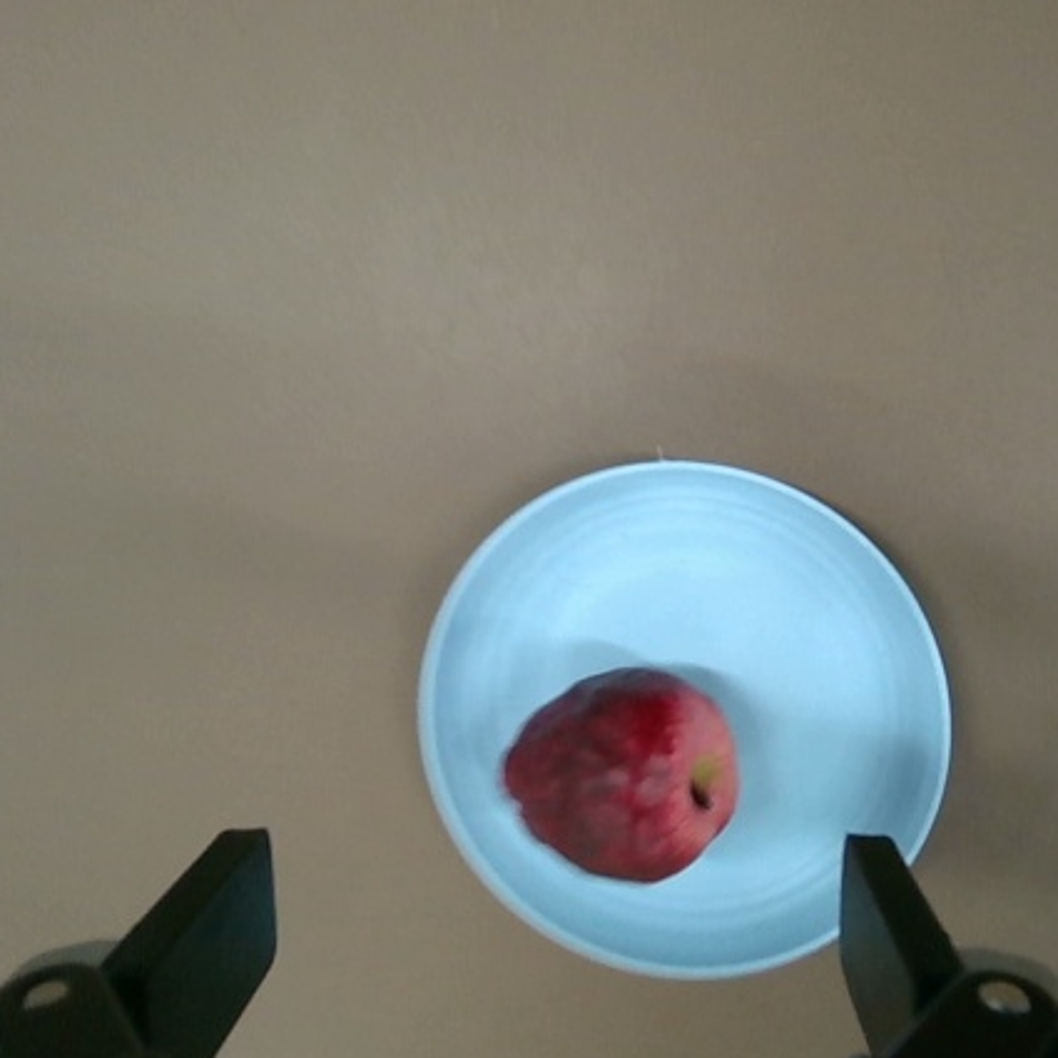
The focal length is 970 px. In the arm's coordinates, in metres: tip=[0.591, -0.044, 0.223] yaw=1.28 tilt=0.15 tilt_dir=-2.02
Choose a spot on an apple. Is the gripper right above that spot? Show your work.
Apple: pixel (623, 763)
Spot straight below the gripper: (676, 646)
Gap right in the image ≈ -0.014 m
Gap up in the image ≈ -0.028 m
Image right, in the arm's axes = (cos(yaw), sin(yaw)) = (cos(1.28), sin(1.28)) = (0.287, 0.958)
Image up, in the arm's axes = (-sin(yaw), cos(yaw)) = (-0.958, 0.287)
Move = gap right × image right + gap up × image up = -0.014 × (0.287, 0.958) + (-0.028) × (-0.958, 0.287) = (0.023, -0.021) m
Target = tip + move = (0.591, -0.044) + (0.023, -0.021) = (0.614, -0.065) m
Distance to move = √(0.023² + (-0.021)²) = 0.031 m
Lined up (within 0.02 m)? 0.031 ≥ 0.02, so no
